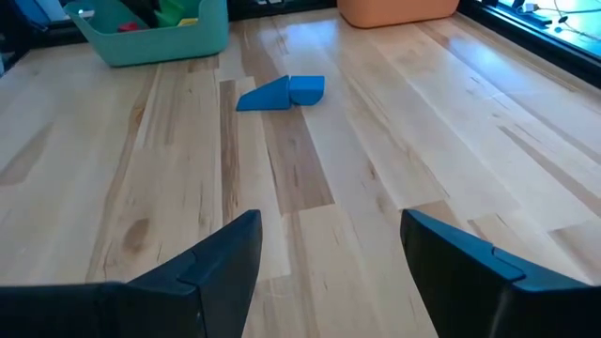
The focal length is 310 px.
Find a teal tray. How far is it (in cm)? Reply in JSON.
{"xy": [155, 45], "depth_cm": 41.9}
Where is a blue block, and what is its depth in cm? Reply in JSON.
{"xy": [307, 85], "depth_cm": 32.8}
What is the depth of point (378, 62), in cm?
40.1
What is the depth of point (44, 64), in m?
0.461
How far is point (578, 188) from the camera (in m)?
0.235
